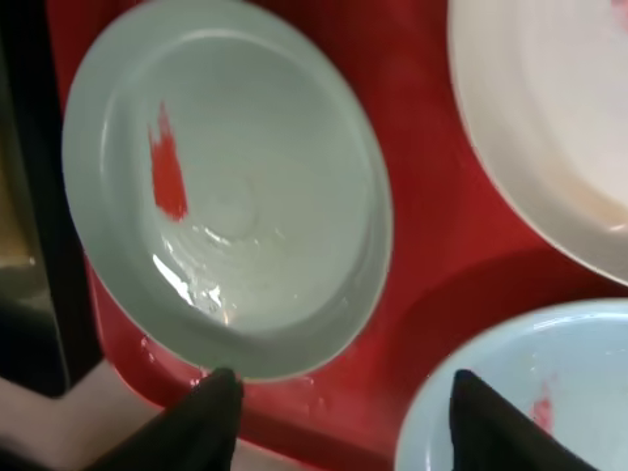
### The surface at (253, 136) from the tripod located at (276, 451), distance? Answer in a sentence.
I don't see a tripod.

### Need depth of the white plate located at (607, 131) from the camera. Tell me briefly.
About 144 mm.

### What is the distance between the camera and the surface at (408, 271)? Answer in a sentence.
It's 195 mm away.

